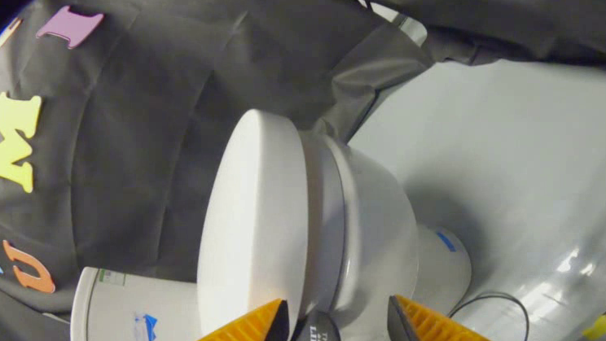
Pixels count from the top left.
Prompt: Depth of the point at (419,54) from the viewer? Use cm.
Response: 78 centimeters

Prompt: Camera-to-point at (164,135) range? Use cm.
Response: 85 centimeters

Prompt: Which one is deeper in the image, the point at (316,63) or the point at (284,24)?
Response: The point at (316,63)

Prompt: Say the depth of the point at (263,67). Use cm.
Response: 86 centimeters

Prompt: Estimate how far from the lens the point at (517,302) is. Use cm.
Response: 23 centimeters

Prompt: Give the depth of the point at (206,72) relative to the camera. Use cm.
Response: 82 centimeters

